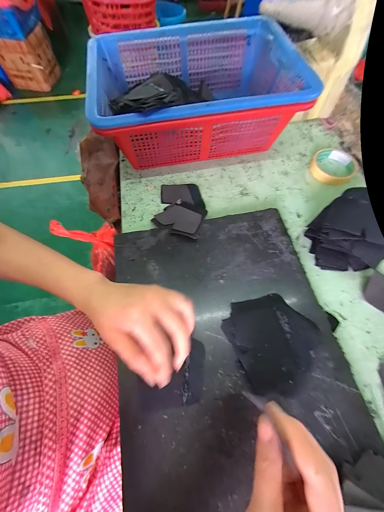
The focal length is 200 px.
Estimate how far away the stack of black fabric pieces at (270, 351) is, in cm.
26.3
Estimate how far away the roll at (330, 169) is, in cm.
42.7
